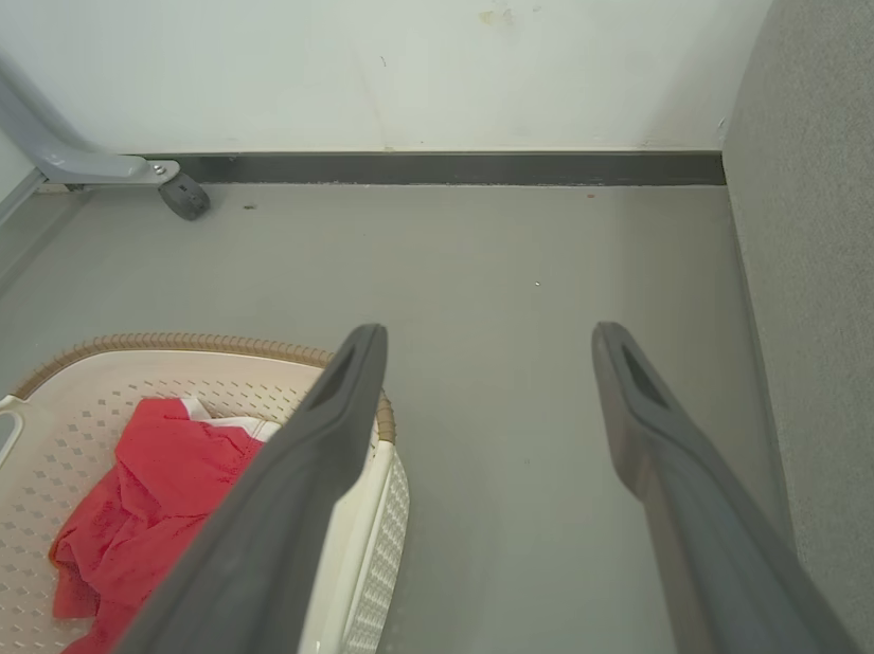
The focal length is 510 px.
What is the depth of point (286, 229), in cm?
64.8
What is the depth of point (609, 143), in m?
0.594
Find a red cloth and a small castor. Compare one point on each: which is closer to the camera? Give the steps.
Red cloth: at (138, 519), depth ≈ 39.4 cm
Small castor: at (180, 191), depth ≈ 64.6 cm
Compare the depths: 39.4 < 64.6
Closer to the camera: red cloth
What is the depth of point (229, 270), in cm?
61.5
